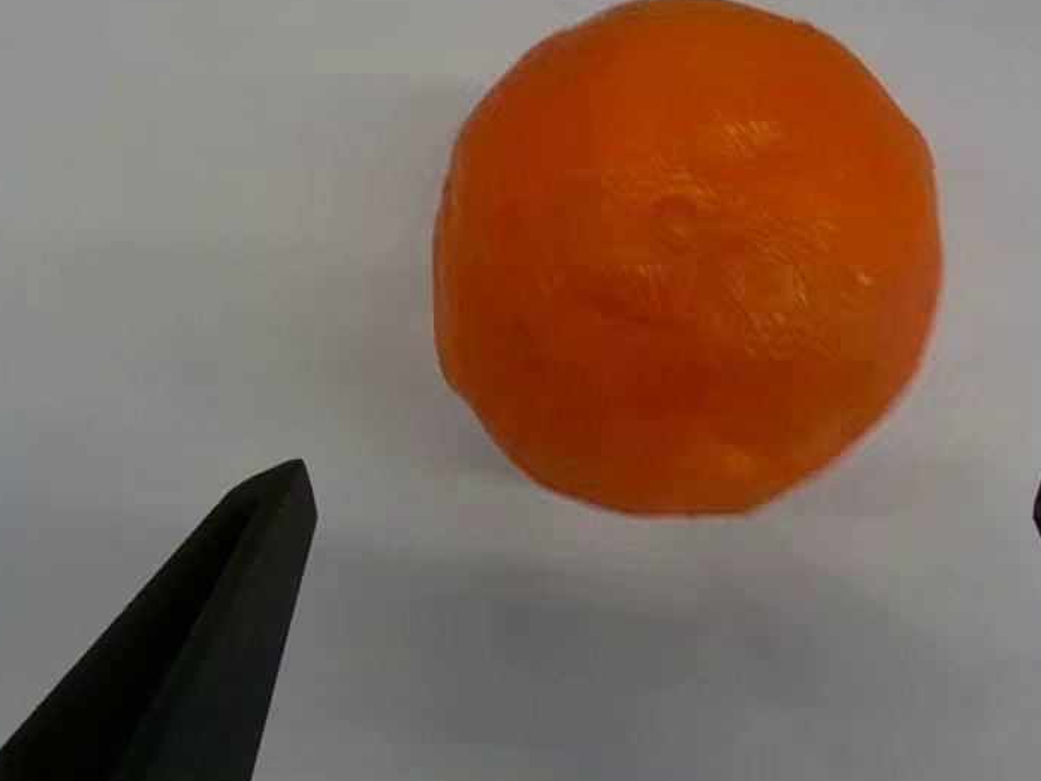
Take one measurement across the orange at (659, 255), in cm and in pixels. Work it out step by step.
Real size ≈ 6.7 cm
Endpoints: (434, 255), (940, 255)
Size in the image = 940 − 434 = 506 px
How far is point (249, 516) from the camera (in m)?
0.110
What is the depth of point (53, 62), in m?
0.182
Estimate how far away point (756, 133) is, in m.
0.114
